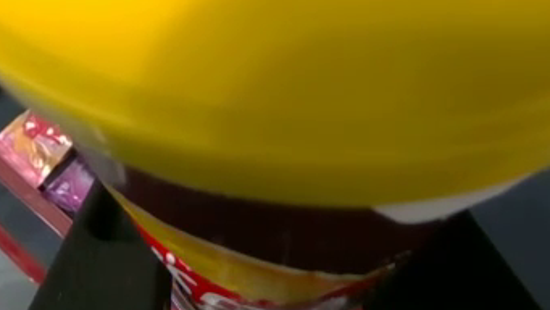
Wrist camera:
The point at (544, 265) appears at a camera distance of 0.277 metres.
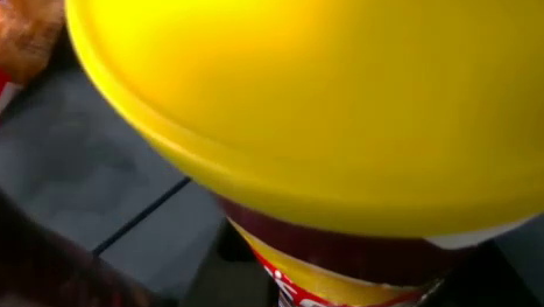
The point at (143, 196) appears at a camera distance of 0.307 metres.
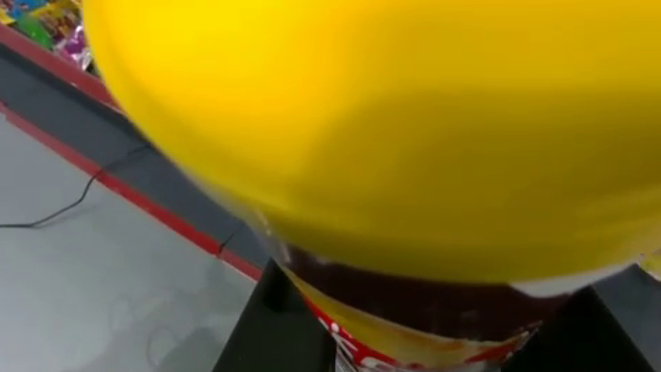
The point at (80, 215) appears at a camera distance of 1.414 metres.
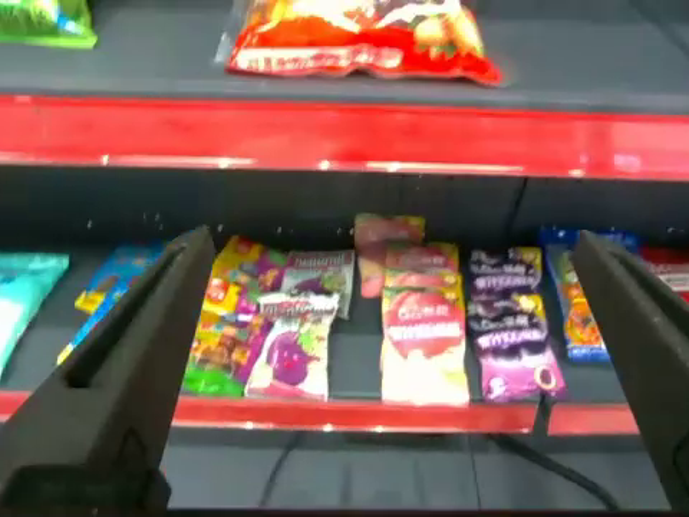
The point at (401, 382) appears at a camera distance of 0.615 metres.
